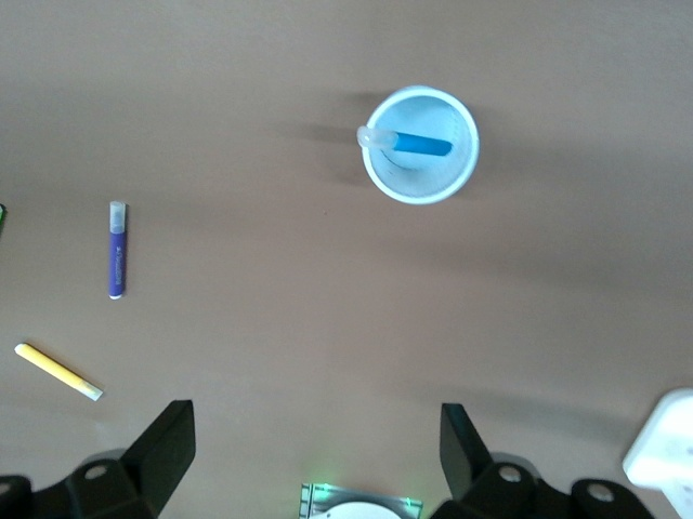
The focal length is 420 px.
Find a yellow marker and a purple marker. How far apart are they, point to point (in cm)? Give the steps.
Yellow marker: pixel (25, 350), depth: about 59.3 cm
Purple marker: pixel (116, 270), depth: about 51.2 cm
Offset across the image: about 21.1 cm
Depth offset = 59.3 - 51.2 = 8.1 cm
Distance = sqrt(offset across the image^2 + depth offset^2) = sqrt(21.1^2 + 8.1^2) = 22.6 cm
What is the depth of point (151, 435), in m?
0.124
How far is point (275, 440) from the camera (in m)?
0.633
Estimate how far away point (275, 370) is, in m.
0.572
